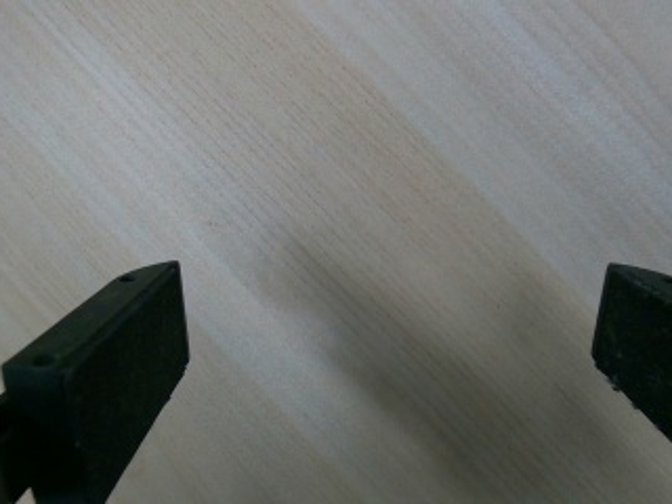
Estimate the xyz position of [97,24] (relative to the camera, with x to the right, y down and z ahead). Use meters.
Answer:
(-0.069, -0.066, 0.133)

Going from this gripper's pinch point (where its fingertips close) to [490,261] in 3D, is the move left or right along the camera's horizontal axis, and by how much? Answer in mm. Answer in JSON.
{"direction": "right", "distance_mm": 29}

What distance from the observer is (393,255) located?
125mm

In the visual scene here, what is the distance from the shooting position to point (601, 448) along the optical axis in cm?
12.1

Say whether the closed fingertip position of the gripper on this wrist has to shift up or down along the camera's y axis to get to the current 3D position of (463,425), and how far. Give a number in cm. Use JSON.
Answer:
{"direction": "down", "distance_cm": 4.2}

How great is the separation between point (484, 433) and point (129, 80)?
0.467 ft

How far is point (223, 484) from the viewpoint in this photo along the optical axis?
0.141 meters

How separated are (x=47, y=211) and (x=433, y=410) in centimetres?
13.0

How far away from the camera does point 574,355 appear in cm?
12.0

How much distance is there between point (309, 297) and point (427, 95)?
0.209 ft

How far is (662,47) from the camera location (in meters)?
0.109

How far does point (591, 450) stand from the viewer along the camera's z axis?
0.400 feet

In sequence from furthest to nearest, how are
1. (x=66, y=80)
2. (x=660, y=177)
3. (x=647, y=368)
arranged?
(x=66, y=80)
(x=660, y=177)
(x=647, y=368)

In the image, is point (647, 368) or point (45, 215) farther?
point (45, 215)

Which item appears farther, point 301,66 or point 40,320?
point 40,320

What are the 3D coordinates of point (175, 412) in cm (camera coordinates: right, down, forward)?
(-4.9, 4.9, 14.1)

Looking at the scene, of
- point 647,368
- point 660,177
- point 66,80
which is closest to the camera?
point 647,368

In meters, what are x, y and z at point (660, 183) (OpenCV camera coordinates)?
(0.082, -0.017, 0.112)

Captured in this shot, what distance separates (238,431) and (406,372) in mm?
54

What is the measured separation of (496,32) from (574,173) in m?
0.041

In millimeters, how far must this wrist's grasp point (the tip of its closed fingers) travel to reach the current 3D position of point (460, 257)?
24

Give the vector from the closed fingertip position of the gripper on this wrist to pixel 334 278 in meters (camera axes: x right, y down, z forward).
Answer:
(-0.013, 0.001, 0.017)

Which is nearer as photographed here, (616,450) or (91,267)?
(616,450)

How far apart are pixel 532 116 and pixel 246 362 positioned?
0.342 ft

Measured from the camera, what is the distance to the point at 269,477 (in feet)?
0.454

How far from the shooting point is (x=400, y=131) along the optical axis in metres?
0.122

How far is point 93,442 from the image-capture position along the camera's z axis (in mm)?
63
